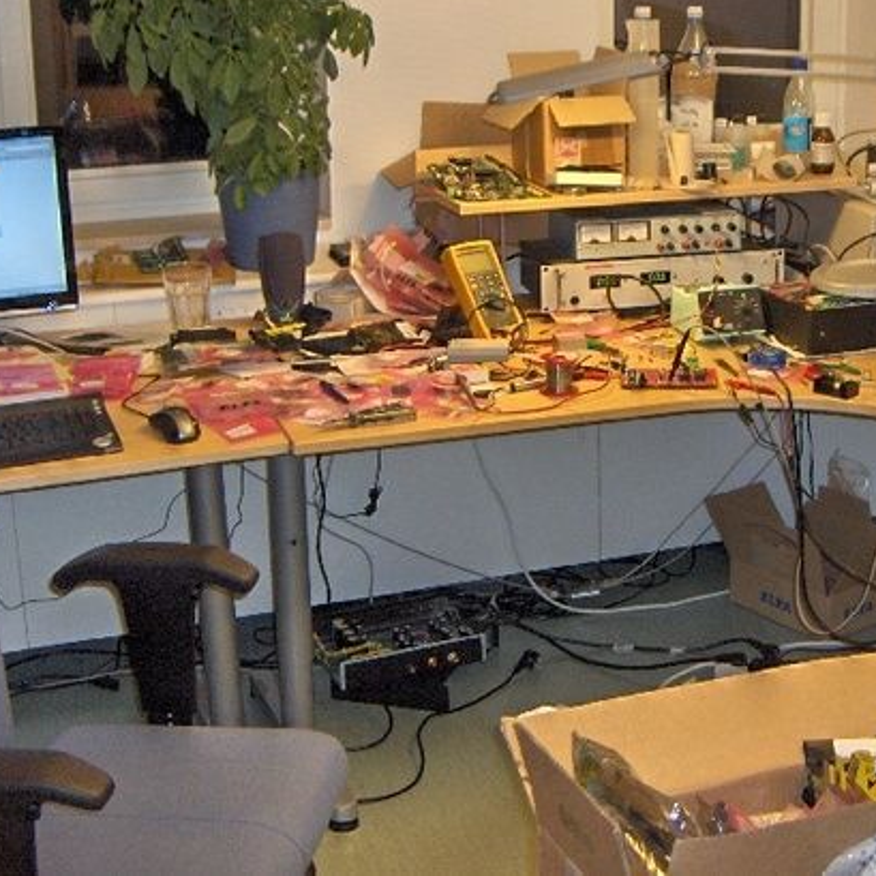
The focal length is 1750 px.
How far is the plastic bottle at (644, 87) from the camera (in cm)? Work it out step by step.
Opposite edges: (644, 5), (647, 186)
Physical size ~ 33.7 cm
Apparent size = sqrt((647 - 644)**2 + (186 - 5)**2) = 181 px
Distance = focal length * physical size / apparent size = 1750 * 33.7 / 181 = 325.8 cm
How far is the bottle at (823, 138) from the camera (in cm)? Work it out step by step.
Opposite edges: (827, 111), (822, 174)
Physical size ~ 12.5 cm
Apparent size = sqrt((827 - 822)**2 + (174 - 111)**2) = 63 px
Distance = focal length * physical size / apparent size = 1750 * 12.5 / 63 = 347.2 cm
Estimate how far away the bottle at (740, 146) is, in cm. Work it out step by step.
Opposite edges: (738, 121), (743, 179)
Physical size ~ 11.4 cm
Apparent size = sqrt((743 - 738)**2 + (179 - 121)**2) = 58 px
Distance = focal length * physical size / apparent size = 1750 * 11.4 / 58 = 344.0 cm
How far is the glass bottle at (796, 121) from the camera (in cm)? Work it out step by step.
Opposite edges: (797, 76), (797, 155)
Physical size ~ 15.9 cm
Apparent size = 155 - 76 = 79 px
Distance = focal length * physical size / apparent size = 1750 * 15.9 / 79 = 352.2 cm
